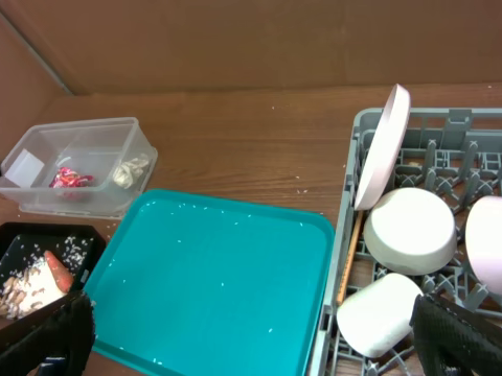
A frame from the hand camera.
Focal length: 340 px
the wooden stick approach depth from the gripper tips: 36.3 cm.
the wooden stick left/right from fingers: 15.3 cm to the right.
